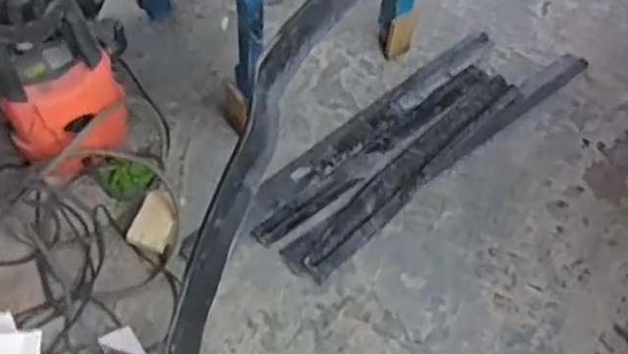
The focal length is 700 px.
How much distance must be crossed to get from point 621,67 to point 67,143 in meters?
1.466

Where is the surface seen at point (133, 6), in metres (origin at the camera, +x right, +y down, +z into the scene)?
(-0.489, -0.468, 1.879)

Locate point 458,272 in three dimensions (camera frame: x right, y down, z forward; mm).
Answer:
(332, 214, 1618)

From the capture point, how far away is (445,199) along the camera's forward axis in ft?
5.533

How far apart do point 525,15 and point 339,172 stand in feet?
2.606

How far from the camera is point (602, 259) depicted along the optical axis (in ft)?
5.374

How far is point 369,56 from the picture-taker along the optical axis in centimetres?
187.9

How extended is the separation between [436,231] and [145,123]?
753mm

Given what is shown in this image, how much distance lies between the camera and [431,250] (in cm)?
163.5

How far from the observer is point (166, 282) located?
155.6 cm

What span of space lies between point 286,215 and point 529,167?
2.047ft

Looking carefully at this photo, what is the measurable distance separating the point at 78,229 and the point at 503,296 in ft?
3.124

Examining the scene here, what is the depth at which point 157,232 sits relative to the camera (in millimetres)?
1578

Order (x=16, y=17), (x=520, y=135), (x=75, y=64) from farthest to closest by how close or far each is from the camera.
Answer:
(x=520, y=135) → (x=75, y=64) → (x=16, y=17)

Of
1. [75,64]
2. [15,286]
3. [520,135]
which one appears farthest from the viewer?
[520,135]

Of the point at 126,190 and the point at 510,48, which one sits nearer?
the point at 126,190

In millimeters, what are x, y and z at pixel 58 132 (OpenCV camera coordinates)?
(-514, -94, 1430)

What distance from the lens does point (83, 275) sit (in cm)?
154.5

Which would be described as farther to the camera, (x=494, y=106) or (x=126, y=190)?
(x=494, y=106)

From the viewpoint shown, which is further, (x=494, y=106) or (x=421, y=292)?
(x=494, y=106)

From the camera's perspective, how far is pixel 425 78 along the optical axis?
1830mm

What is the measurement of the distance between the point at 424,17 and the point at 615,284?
0.836 meters

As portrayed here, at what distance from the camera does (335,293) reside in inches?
61.60
